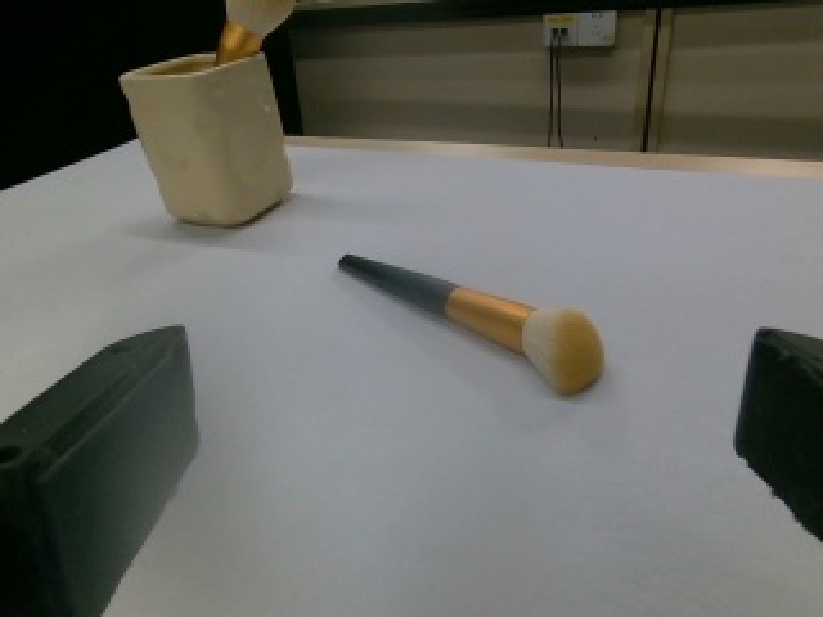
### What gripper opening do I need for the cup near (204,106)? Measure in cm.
Close to 9.4 cm.

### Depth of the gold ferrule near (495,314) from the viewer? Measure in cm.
Its depth is about 25.1 cm.

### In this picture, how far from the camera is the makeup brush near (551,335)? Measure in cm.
Estimated at 22.3 cm.

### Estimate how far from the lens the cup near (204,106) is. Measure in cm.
Depth: 36.0 cm.

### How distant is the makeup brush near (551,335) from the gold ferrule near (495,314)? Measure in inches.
My estimate is 1.3 in.

